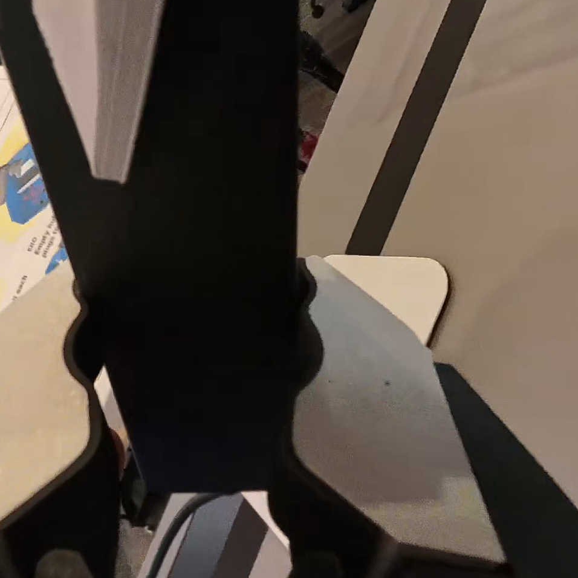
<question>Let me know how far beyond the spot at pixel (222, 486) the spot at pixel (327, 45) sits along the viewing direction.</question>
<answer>Along the optical axis, the spot at pixel (327, 45) is offset behind the spot at pixel (222, 486) by 2656 millimeters.</answer>
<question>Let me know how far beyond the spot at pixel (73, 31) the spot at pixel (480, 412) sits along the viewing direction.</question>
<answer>Along the optical axis, the spot at pixel (480, 412) is offset behind the spot at pixel (73, 31) by 27 millimeters.</answer>
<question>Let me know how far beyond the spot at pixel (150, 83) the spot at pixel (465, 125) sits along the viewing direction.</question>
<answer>Along the optical axis, the spot at pixel (465, 125) is offset behind the spot at pixel (150, 83) by 321 millimeters.</answer>
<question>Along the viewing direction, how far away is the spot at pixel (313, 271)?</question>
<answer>The camera sees the spot at pixel (313, 271) at a depth of 120 millimeters.</answer>
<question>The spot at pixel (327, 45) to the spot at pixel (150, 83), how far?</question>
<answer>The direct distance between the spot at pixel (327, 45) and the spot at pixel (150, 83) works out to 3017 millimeters.</answer>
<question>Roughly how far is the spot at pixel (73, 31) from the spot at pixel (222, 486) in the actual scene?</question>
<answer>Measured point to point, the spot at pixel (73, 31) and the spot at pixel (222, 486) are 119 millimeters apart.</answer>
